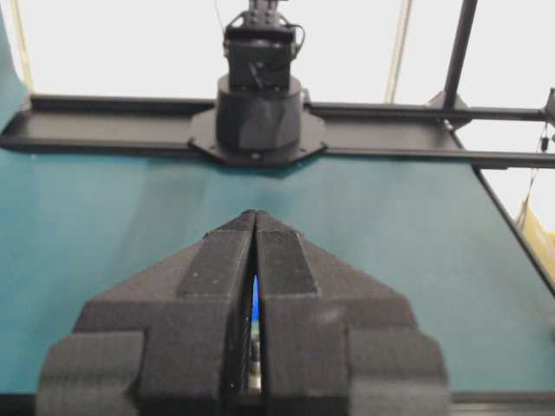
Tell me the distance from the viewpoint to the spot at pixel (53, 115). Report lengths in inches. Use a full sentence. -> The distance between the lens and the spot at pixel (53, 115) is 36.5 in.
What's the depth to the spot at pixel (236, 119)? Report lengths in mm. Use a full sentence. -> From the lens, the spot at pixel (236, 119) is about 748 mm away.
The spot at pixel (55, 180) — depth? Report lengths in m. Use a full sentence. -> The estimated depth of the spot at pixel (55, 180) from the camera is 0.735 m.
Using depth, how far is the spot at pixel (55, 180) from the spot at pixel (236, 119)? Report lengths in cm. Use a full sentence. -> The distance of the spot at pixel (55, 180) from the spot at pixel (236, 119) is about 25.6 cm.
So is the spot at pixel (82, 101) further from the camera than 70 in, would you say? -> No.
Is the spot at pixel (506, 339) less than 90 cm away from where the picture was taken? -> Yes.
